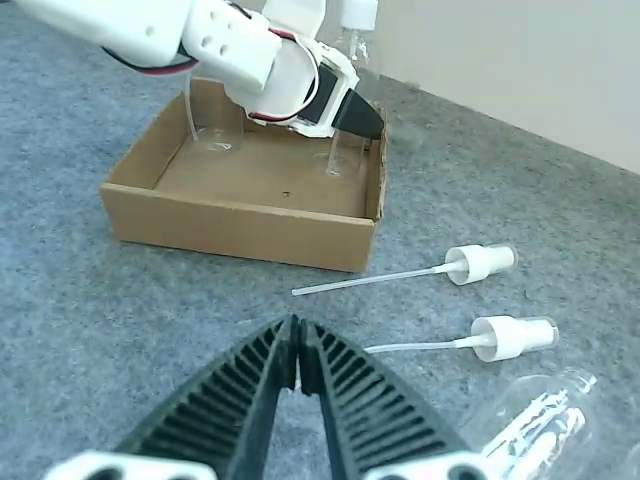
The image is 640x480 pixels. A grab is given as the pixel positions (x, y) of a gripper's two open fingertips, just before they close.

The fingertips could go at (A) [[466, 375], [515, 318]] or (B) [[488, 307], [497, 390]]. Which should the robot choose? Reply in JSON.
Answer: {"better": "B", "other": "slips"}

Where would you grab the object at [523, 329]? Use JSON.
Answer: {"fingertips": [[493, 314], [523, 383]]}

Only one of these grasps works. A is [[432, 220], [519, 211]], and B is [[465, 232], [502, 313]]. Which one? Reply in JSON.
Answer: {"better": "B", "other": "misses"}

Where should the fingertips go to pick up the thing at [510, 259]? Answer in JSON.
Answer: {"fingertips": [[403, 270], [541, 269]]}

